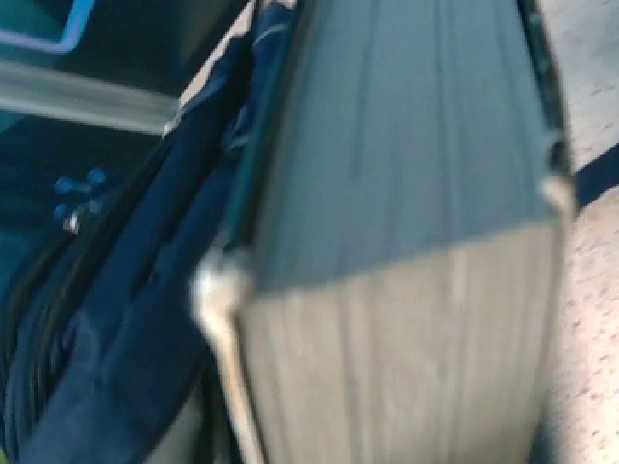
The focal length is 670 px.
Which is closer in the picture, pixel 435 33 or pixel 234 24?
pixel 435 33

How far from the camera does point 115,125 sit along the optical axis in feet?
3.135

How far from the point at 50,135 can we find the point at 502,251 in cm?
95.1

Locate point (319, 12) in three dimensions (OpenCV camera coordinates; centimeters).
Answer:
(0.1, -2.1, 6.4)

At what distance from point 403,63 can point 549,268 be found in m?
0.023

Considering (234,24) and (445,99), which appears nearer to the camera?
(445,99)

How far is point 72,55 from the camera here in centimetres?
88.5

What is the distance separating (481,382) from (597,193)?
285mm

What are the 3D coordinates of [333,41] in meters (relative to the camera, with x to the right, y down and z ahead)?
(0.002, -0.017, 0.062)

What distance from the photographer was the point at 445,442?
0.171 feet

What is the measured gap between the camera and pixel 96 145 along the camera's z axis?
94.7cm

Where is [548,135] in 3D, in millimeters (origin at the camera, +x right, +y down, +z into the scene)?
(20, -8, 53)

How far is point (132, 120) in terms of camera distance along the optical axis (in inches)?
37.74

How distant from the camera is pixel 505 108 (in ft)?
0.181

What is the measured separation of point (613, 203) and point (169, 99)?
0.784 meters

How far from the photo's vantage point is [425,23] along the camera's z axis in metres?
0.061

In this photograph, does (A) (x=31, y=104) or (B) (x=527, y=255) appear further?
(A) (x=31, y=104)

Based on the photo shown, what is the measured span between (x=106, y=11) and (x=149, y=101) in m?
0.185

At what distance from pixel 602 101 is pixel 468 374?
0.299m

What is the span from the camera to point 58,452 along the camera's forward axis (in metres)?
0.273

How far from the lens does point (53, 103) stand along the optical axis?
91.5 cm
